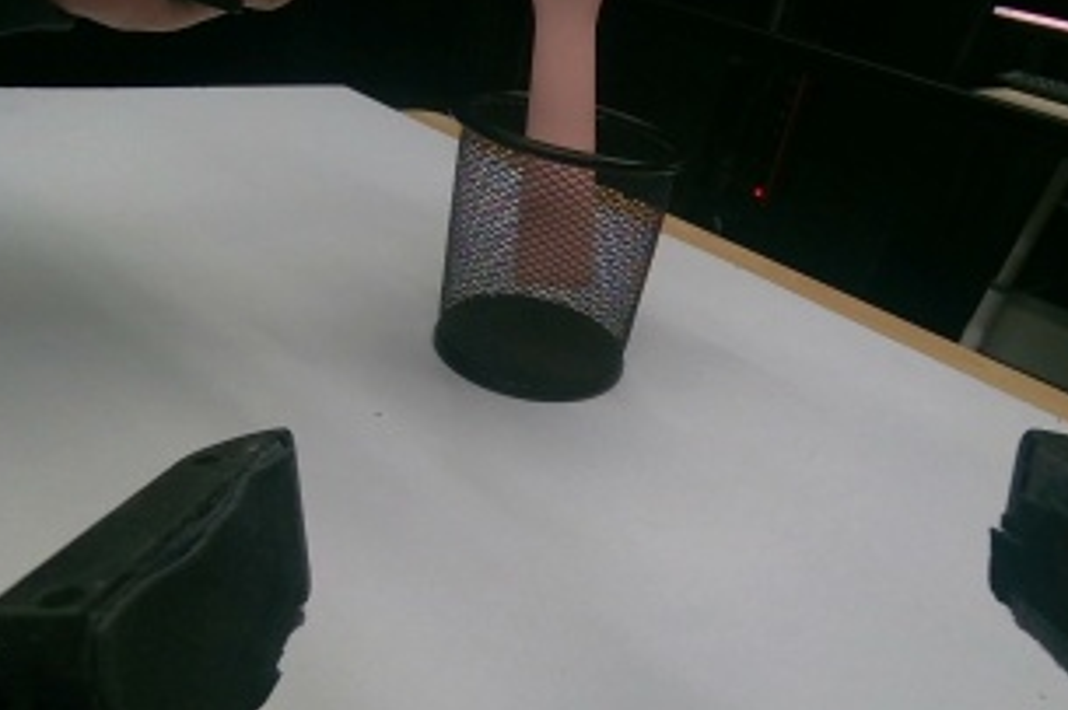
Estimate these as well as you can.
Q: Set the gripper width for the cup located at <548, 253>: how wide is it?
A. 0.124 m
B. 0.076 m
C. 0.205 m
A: B.
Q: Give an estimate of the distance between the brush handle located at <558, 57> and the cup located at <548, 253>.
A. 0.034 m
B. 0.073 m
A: B.
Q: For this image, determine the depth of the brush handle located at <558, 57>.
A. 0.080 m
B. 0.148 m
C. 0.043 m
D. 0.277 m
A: D.
